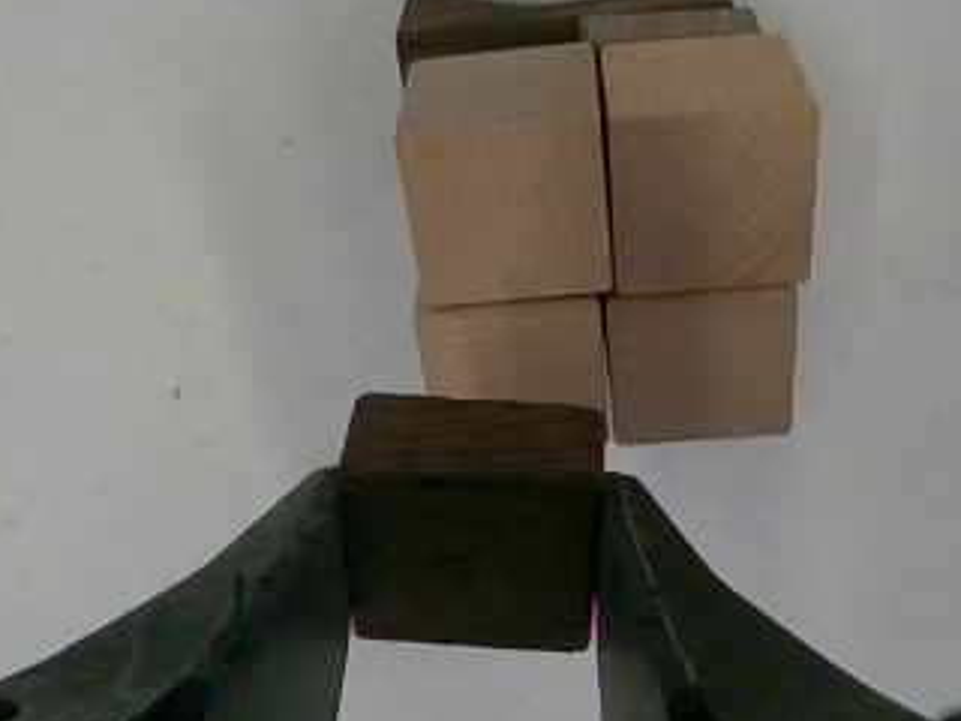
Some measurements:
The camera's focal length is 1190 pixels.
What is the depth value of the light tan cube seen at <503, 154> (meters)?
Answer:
0.173m
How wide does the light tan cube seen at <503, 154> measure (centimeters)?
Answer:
2.9cm
